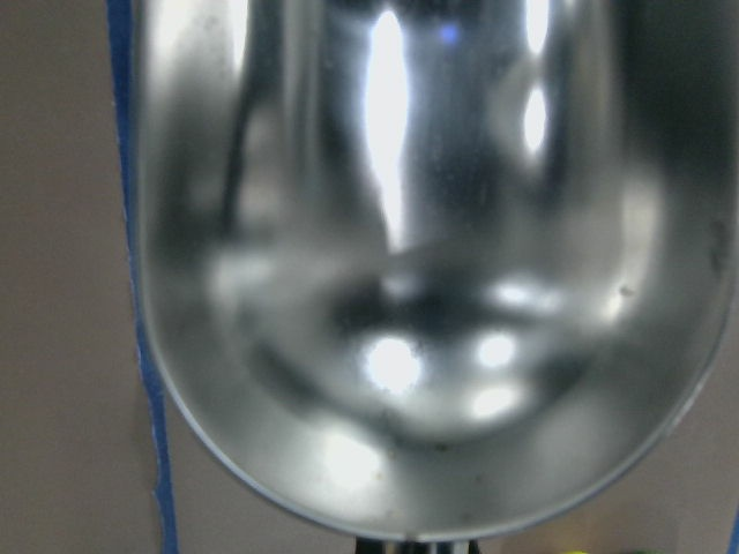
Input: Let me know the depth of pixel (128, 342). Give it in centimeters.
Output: approximately 25.8cm
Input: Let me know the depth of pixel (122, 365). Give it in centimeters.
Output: approximately 26.0cm
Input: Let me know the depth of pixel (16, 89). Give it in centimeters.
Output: approximately 21.8cm
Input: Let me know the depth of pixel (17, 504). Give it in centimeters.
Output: approximately 26.5cm
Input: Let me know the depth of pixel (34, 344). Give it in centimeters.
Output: approximately 24.7cm
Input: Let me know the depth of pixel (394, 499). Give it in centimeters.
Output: approximately 16.1cm
